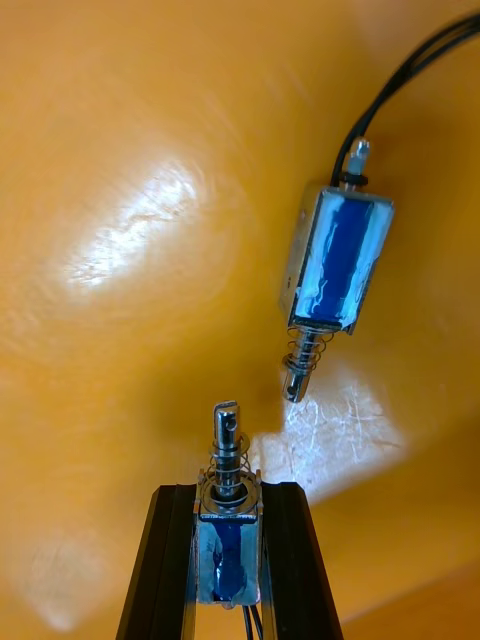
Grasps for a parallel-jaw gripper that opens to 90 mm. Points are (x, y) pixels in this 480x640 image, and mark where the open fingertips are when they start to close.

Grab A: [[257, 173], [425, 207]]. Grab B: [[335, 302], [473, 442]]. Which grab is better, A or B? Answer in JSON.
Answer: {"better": "A", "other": "finger_hits_object"}

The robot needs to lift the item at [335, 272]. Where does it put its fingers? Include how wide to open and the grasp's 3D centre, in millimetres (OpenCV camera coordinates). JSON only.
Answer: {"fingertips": [[245, 227], [408, 260]], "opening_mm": 39, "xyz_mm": [23, -15, 91]}

